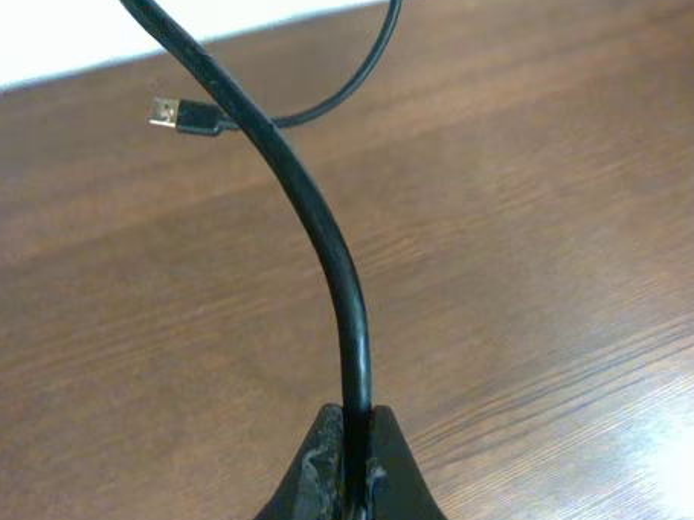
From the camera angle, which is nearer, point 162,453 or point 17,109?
point 162,453

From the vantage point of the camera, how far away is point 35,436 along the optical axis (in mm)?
348

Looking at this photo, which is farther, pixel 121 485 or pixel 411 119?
pixel 411 119

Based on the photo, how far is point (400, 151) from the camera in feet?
1.46

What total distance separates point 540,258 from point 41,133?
0.43 m

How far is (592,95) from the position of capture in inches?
19.22

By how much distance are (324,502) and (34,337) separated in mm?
378

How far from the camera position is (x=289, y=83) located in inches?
17.69

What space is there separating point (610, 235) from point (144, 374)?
1.356ft

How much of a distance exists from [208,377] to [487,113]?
1.119 ft

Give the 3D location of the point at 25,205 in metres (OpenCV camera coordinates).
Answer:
(-0.249, -0.043, 0.391)

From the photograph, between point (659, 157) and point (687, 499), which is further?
point (659, 157)

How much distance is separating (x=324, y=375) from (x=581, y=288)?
0.24 m

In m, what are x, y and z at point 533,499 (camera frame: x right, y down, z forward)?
(0.143, 0.184, 0.374)

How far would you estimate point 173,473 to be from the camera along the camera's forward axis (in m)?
0.35

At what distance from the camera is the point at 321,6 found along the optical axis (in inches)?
18.68

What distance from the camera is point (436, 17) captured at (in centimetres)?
49.1

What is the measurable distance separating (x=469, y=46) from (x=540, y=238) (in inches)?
8.12

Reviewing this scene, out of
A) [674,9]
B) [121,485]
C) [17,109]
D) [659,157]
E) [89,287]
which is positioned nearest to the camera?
[121,485]

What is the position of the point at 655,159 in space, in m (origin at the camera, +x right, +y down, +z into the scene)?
(0.306, -0.100, 0.476)

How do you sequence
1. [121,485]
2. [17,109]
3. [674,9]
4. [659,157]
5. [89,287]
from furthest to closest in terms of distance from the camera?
[674,9] > [659,157] > [17,109] > [89,287] > [121,485]

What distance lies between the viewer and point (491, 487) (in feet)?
1.22

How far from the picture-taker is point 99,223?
0.39 m
